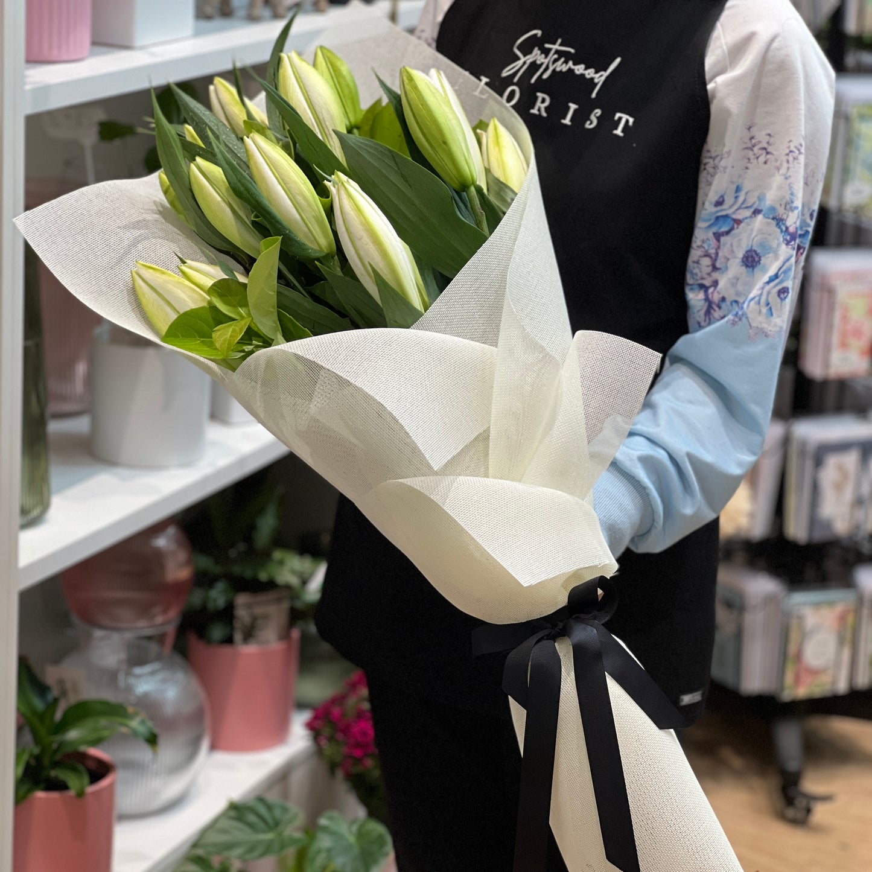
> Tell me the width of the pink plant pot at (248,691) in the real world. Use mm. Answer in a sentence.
The pink plant pot at (248,691) has a width of 131 mm.
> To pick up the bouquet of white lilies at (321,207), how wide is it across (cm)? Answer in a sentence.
Width-wise, the bouquet of white lilies at (321,207) comes in at 30.9 cm.
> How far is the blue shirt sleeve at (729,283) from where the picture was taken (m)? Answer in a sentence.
The depth of the blue shirt sleeve at (729,283) is 1.529 m.
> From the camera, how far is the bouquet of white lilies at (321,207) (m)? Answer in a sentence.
Looking through the camera, the bouquet of white lilies at (321,207) is about 1.373 m away.
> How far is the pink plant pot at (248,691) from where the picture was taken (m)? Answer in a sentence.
From the viewpoint of this photo, the pink plant pot at (248,691) is 2.233 m away.
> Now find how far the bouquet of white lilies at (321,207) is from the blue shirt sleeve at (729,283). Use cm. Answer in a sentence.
The Euclidean distance from the blue shirt sleeve at (729,283) to the bouquet of white lilies at (321,207) measures 36.9 cm.
